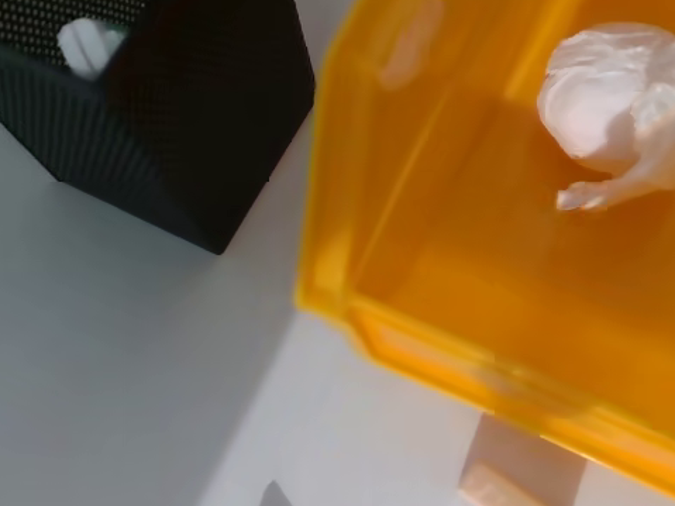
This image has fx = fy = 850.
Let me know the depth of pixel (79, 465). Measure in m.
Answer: About 0.271 m.
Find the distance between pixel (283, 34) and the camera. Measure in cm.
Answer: About 26.2 cm.
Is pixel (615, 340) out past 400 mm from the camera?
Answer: Nope.
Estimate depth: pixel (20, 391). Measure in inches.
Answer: About 11.1 in.
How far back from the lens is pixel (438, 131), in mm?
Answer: About 243 mm.
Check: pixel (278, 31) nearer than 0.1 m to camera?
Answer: Nope.
